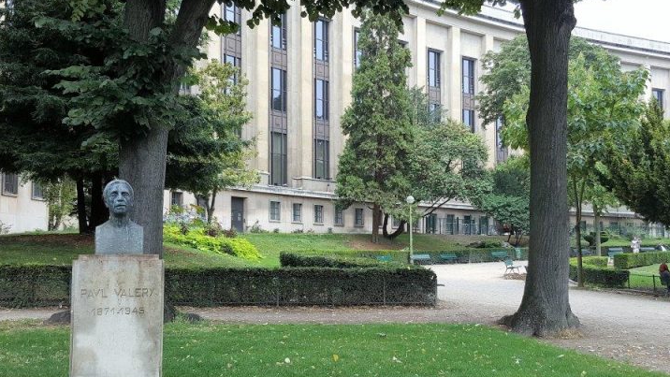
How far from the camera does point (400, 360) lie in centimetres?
851

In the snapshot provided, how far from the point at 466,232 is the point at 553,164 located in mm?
49538

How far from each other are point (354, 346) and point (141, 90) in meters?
5.19

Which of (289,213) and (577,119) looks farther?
(289,213)

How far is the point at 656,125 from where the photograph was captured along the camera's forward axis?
2264cm

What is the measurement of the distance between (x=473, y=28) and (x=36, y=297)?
5618 cm

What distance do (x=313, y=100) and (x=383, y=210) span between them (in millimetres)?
12953

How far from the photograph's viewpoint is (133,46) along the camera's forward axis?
30.7ft

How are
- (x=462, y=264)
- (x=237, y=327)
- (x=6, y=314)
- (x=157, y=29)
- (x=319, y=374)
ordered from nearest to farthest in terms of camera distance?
(x=319, y=374) → (x=157, y=29) → (x=237, y=327) → (x=6, y=314) → (x=462, y=264)

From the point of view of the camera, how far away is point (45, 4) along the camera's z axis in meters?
19.0

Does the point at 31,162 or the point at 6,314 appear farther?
the point at 31,162

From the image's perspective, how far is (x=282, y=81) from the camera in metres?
50.6

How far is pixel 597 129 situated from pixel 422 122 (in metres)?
29.5

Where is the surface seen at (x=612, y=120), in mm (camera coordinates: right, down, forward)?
(10651, -2627, 23197)

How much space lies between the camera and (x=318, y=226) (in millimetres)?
50173

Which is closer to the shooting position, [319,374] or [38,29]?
[319,374]

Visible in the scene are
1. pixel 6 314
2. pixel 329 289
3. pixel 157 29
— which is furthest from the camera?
pixel 329 289

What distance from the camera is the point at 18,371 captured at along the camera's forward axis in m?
7.74

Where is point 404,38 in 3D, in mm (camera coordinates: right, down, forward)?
(6515, -13867, 57651)

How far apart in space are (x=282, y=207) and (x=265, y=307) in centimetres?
3240

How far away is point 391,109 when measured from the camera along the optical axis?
148 ft

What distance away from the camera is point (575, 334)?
1198 centimetres

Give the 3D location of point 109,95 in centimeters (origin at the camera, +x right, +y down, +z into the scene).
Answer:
(-338, -139, 960)
